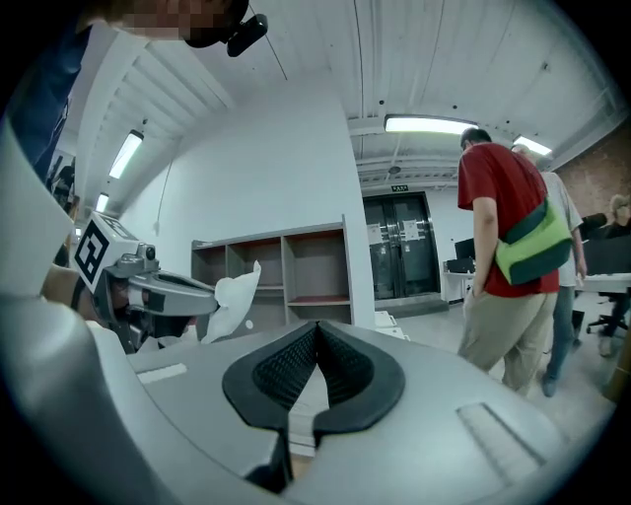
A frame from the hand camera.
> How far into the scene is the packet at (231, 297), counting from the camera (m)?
0.146 m
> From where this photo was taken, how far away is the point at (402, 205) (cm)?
325.8 cm
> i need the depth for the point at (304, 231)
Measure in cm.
58.0 cm
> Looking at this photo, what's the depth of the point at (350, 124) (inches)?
61.2 in
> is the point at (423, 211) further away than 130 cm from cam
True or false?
True
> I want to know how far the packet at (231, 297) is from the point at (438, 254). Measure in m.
4.015 m
